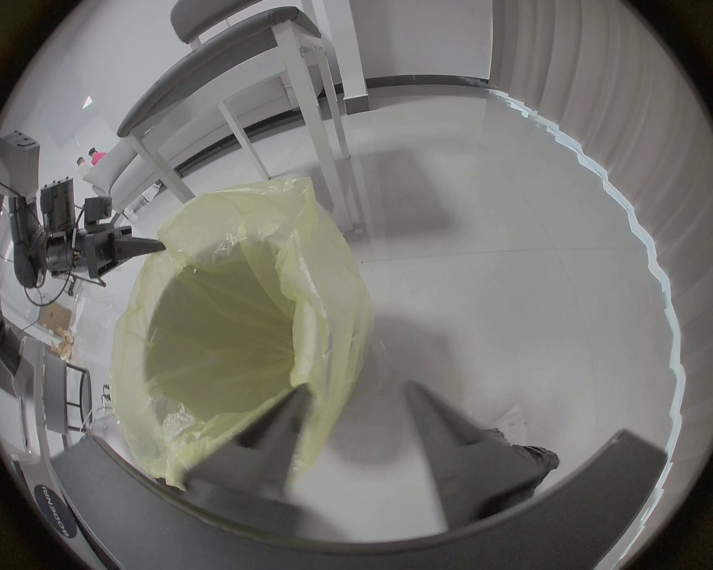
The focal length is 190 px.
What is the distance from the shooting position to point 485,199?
43.3 cm

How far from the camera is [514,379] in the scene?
0.26 m

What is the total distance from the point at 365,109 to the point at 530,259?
1.11 metres

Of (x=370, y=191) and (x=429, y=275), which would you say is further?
(x=370, y=191)

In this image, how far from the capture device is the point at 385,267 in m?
0.40

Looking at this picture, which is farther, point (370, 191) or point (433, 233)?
point (370, 191)

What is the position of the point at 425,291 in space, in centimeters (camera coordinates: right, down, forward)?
(13.4, 1.0, 36.0)

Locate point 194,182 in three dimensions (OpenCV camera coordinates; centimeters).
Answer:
(-108.3, -69.5, 94.9)

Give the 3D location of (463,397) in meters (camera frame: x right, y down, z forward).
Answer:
(0.179, 0.185, 0.267)

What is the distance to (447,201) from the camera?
0.45 meters

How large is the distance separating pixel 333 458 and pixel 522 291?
1.560 feet

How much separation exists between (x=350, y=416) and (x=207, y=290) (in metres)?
0.29

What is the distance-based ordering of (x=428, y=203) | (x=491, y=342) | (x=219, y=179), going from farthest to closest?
(x=219, y=179) > (x=428, y=203) > (x=491, y=342)

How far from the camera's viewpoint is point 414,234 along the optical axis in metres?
0.42

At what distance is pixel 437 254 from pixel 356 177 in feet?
1.19

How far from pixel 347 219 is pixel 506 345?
41.8 cm

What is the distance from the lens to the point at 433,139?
0.61 metres

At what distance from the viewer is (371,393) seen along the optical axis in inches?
11.88

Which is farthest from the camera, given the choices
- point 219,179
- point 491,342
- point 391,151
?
point 219,179

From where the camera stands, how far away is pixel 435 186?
481 millimetres

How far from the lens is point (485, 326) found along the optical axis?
30.8 cm

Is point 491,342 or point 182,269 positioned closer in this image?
point 182,269

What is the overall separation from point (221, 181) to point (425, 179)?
38.73 inches
